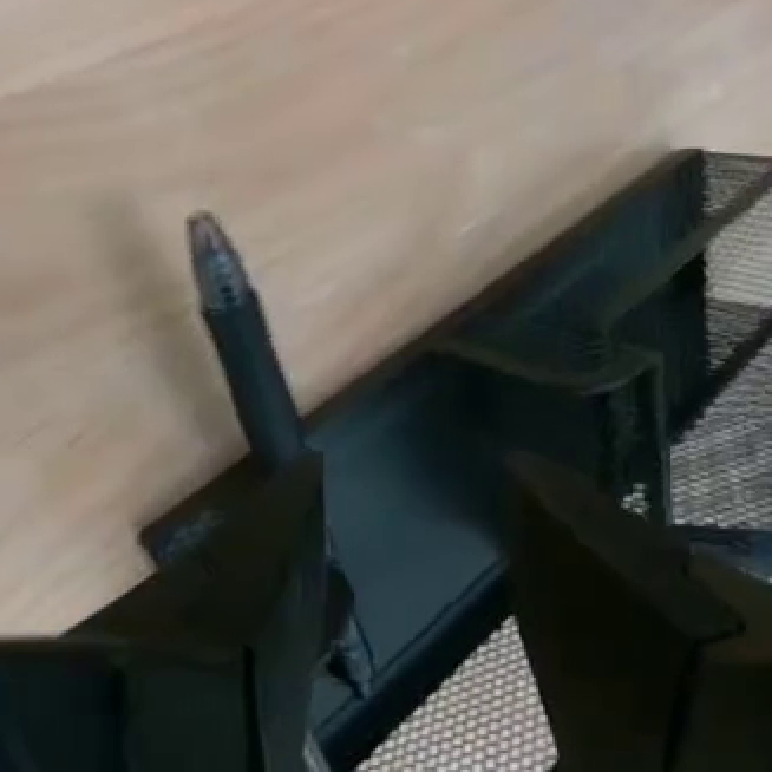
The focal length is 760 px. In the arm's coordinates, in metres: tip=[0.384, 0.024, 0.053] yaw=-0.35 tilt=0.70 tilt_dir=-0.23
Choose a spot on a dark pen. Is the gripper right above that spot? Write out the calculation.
Dark pen: pixel (244, 348)
Going straight down, the gripper lands at: (234, 398)
Offset right in the picture ≈ 0.001 m
Offset up in the picture ≈ 0.010 m
Picture right, in the arm's axes = (cos(yaw), sin(yaw)) = (cos(-0.35), sin(-0.35)) = (0.939, -0.343)
Picture up, in the arm's axes = (-sin(yaw), cos(yaw)) = (0.343, 0.939)
Move = offset right × picture right + offset up × picture up = 0.001 × (0.939, -0.343) + 0.010 × (0.343, 0.939) = (0.004, 0.009) m
Target = tip + move = (0.384, 0.024) + (0.004, 0.009) = (0.388, 0.033) m
Distance to move = √(0.004² + 0.009²) = 0.010 m
Lined up (within 0.02 m)? 0.010 < 0.02, so yes
